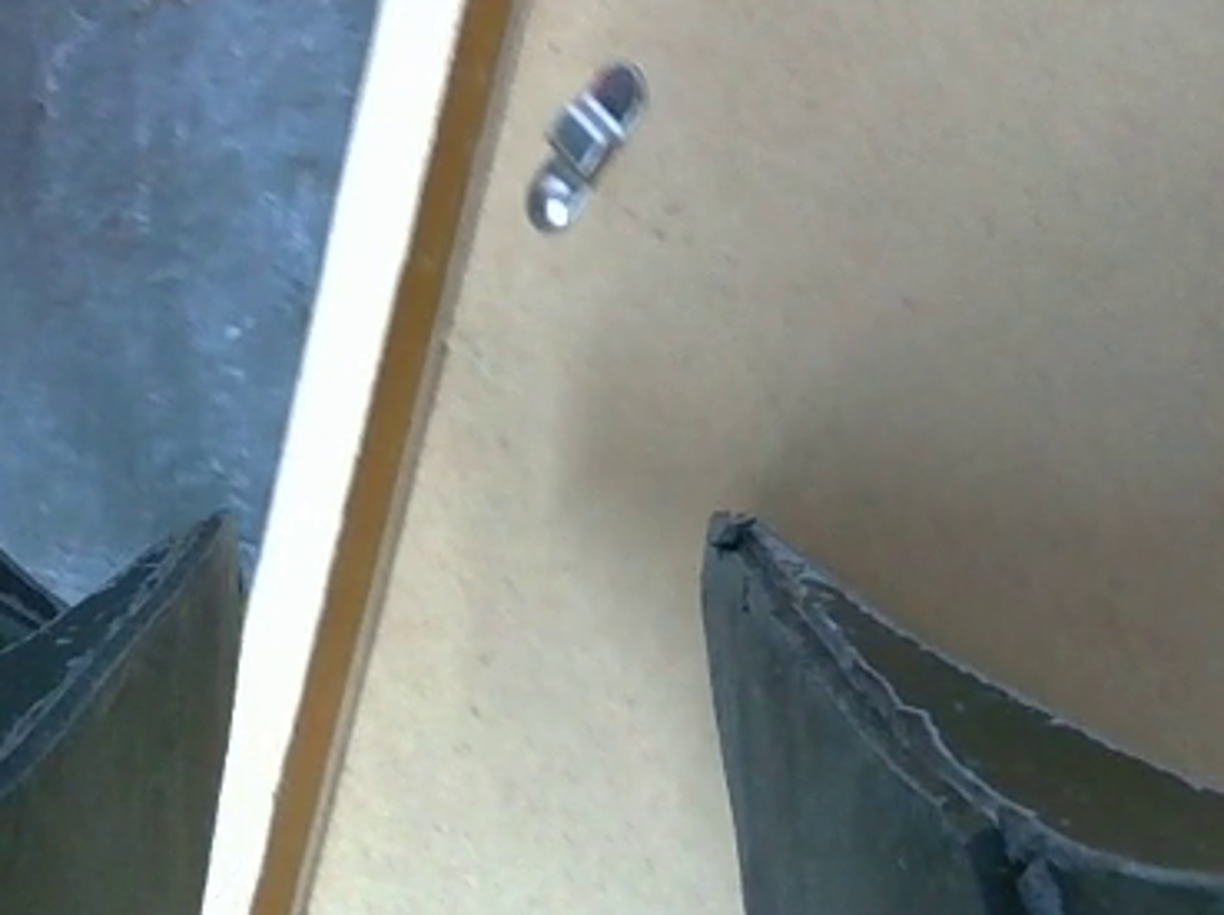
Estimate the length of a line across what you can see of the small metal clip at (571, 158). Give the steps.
Physical size ≈ 2.2 cm
Edges: (532, 222), (629, 67)
Size in the image = √((629 - 532)² + (222 - 67)²) = 183 px
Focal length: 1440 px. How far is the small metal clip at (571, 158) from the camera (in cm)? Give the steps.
Distance from the camera = focal length × physical size / size in the image = 1440 × 2.2 / 183 = 17.3 cm
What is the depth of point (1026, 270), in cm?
13.4
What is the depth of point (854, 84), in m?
0.146
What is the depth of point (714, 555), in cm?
14.4
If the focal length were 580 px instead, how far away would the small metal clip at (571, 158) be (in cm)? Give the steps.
Distance from the camera = focal length × physical size / size in the image = 580 × 2.2 / 183 = 7.0 cm
